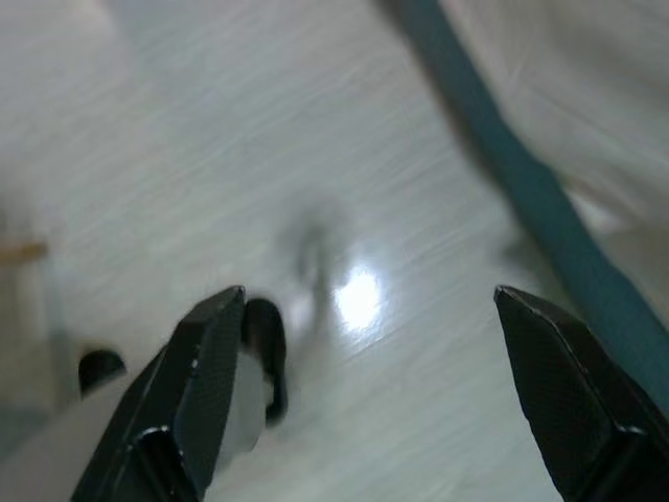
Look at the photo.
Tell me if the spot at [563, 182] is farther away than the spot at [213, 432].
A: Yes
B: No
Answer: A
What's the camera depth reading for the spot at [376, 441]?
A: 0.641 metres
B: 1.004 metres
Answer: A
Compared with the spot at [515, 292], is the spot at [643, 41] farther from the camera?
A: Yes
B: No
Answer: A
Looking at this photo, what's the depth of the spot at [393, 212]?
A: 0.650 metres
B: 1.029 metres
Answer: A
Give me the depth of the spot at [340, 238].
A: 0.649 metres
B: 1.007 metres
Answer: A
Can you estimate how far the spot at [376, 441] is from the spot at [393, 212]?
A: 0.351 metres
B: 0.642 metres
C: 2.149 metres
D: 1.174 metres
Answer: A
